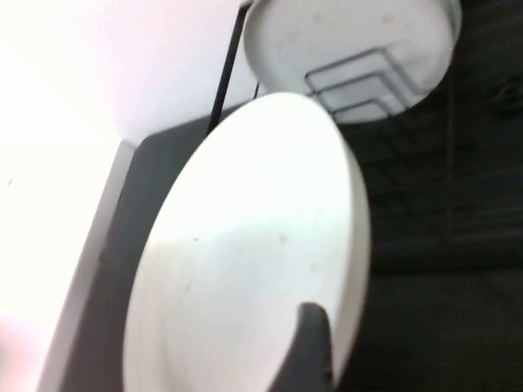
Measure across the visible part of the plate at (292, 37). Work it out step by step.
Physical span: about 18.8 cm
Opposite edges: (248, 61), (449, 61)
Span in the image = 449 - 248 = 201 px
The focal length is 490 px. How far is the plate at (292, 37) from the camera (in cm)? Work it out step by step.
Depth = focal length * physical span / span in the image = 490 * 18.8 / 201 = 45.8 cm
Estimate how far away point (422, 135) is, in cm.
45.2
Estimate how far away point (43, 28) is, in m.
0.683
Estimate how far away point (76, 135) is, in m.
0.949
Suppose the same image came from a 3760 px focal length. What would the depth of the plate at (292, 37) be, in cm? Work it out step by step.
Depth = focal length * physical span / span in the image = 3760 * 18.8 / 201 = 351.7 cm
